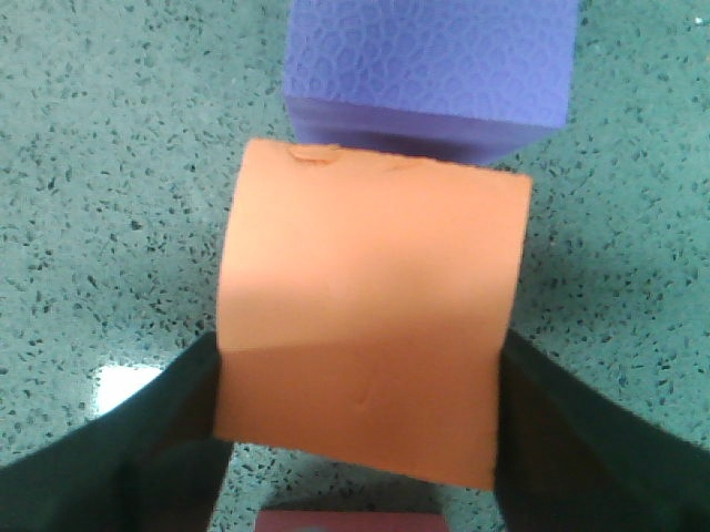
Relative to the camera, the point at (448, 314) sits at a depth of 0.10 m.
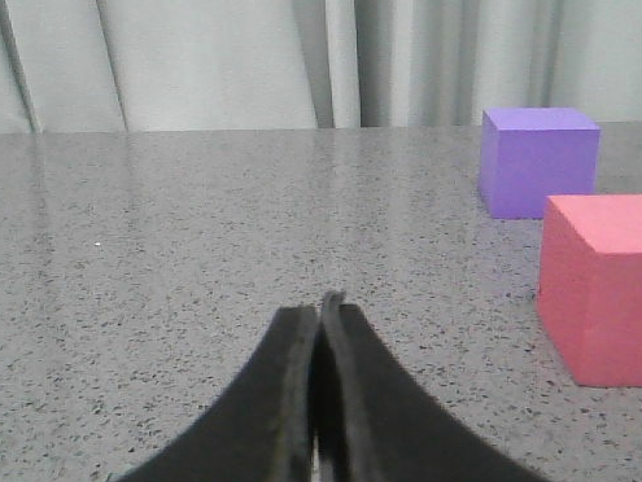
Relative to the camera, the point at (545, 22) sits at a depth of 0.64 m.
